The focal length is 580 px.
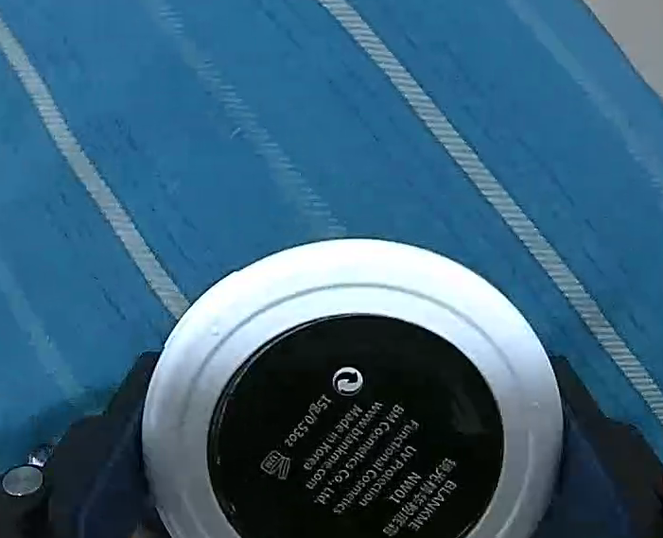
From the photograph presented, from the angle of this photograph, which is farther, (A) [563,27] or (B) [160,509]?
(A) [563,27]

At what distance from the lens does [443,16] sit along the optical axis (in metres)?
0.11

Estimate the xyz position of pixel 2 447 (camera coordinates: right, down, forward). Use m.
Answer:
(-0.072, 0.041, 0.108)

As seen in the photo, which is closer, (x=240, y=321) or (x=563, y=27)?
(x=240, y=321)

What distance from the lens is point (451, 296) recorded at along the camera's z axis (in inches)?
3.60

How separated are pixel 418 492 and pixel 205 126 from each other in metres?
0.08

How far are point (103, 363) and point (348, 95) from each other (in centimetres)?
7.3

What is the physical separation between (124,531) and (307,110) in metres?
0.09

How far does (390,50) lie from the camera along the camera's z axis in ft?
0.37

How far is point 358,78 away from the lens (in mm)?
113

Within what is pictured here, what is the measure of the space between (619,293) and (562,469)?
40 millimetres

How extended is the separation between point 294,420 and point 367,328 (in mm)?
19

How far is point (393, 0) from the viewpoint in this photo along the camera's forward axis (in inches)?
4.50

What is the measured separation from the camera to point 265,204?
0.11 meters

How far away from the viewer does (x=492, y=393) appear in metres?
0.09

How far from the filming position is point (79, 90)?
112 millimetres

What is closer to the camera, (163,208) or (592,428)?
(592,428)

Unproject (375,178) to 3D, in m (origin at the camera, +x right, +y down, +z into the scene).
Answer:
(0.009, -0.018, 0.112)

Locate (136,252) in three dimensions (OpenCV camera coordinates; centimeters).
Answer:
(-3.9, -0.3, 11.1)

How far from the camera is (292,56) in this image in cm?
11.3

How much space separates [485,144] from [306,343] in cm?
5.5
